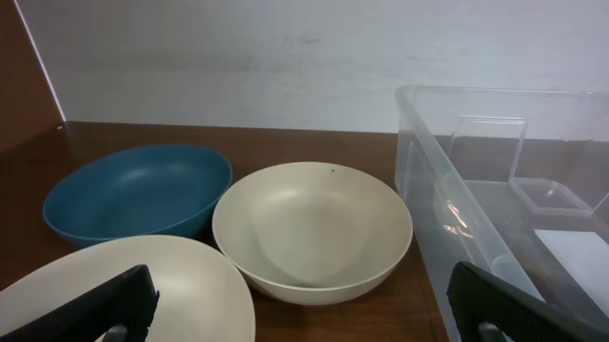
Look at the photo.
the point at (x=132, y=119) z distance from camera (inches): 25
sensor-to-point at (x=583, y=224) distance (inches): 15
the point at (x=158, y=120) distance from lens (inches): 25
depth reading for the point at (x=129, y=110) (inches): 25
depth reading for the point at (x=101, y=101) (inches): 25
